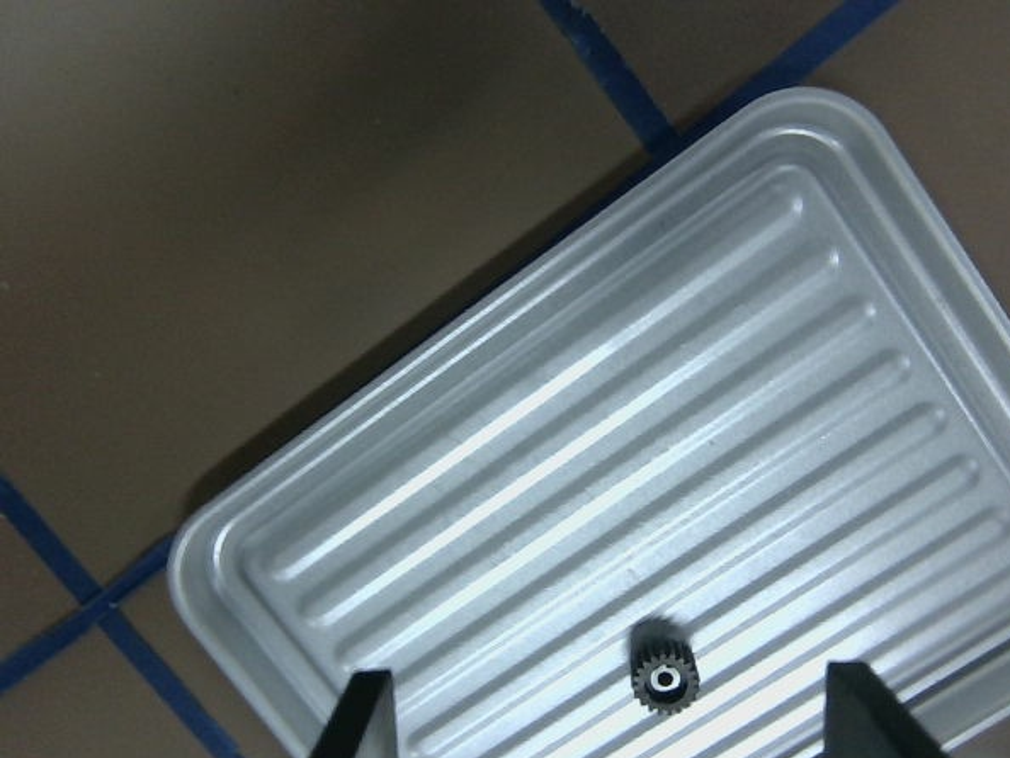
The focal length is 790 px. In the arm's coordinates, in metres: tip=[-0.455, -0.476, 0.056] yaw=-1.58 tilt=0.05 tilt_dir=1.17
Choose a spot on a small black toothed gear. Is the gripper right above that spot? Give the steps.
Small black toothed gear: pixel (663, 661)
Where the gripper would land: (598, 557)
Gap right in the picture ~ 0.020 m
Gap up in the picture ~ -0.034 m
Picture right, in the arm's axes = (cos(yaw), sin(yaw)) = (cos(-1.58), sin(-1.58)) = (-0.009, -1.000)
Picture up, in the arm's axes = (-sin(yaw), cos(yaw)) = (1.000, -0.009)
Move = gap right * picture right + gap up * picture up = 0.020 * (-0.009, -1.000) + (-0.034) * (1.000, -0.009) = (-0.034, -0.020) m
New position = tip + move = (-0.455, -0.476) + (-0.034, -0.020) = (-0.489, -0.496) m
Length of the move = sqrt((-0.034)**2 + (-0.020)**2) = 0.039 m
Lined up (within 0.02 m)? 0.039 >= 0.02, so no
